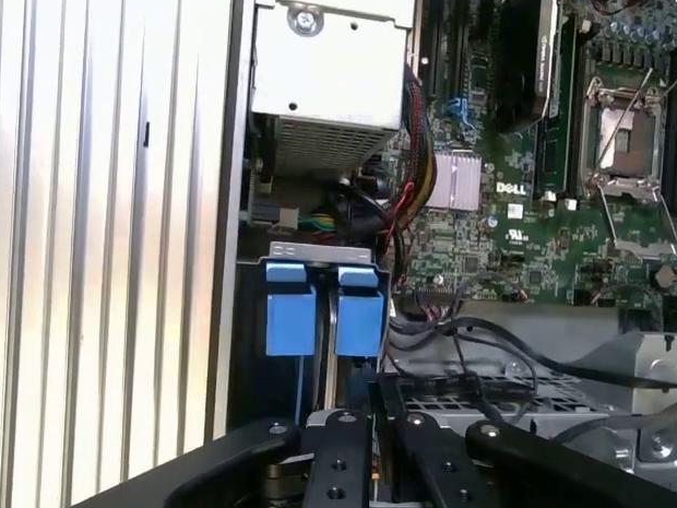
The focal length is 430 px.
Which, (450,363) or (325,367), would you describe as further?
(450,363)

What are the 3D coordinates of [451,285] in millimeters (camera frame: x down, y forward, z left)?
(25, 340, -89)

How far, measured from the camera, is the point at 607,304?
0.36 meters

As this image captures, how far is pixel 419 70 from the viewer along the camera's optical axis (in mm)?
325

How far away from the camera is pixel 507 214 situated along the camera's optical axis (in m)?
0.35

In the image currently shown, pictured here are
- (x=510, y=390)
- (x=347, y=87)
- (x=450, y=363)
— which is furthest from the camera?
(x=450, y=363)

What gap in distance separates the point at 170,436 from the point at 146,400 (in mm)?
33

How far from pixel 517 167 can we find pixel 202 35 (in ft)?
0.88

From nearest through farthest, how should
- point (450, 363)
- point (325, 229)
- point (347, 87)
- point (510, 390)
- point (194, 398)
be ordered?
point (347, 87), point (325, 229), point (510, 390), point (194, 398), point (450, 363)

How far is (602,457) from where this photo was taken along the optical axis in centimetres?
22.4

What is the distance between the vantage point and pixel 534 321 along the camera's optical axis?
36.8cm

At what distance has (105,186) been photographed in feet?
1.04

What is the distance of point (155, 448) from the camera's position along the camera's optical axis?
1.059 feet

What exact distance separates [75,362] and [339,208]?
0.731ft

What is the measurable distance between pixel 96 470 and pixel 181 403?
0.247 ft

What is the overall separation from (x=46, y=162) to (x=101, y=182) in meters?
0.04

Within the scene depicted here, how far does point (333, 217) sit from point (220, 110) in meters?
0.14

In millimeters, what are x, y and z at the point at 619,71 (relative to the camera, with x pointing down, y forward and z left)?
(-154, 364, -237)

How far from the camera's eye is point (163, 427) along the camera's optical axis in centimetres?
32.4

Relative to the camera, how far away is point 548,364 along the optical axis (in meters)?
0.34

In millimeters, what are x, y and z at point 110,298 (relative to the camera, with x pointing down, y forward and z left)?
(33, 317, 169)

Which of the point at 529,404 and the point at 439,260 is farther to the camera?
the point at 439,260

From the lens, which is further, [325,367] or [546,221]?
[546,221]
